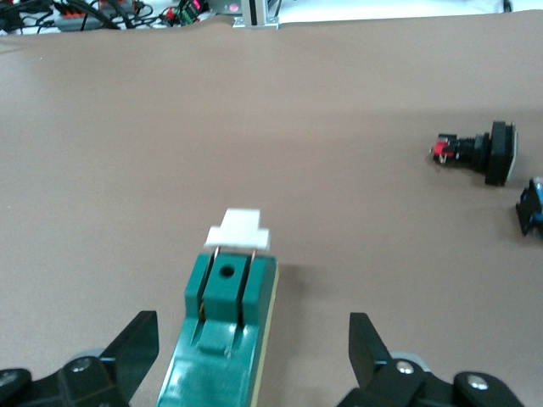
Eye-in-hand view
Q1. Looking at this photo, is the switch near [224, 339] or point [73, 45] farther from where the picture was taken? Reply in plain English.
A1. Point [73, 45], I'd say.

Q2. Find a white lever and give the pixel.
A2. [238, 231]

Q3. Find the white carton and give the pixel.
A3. I don't see a white carton.

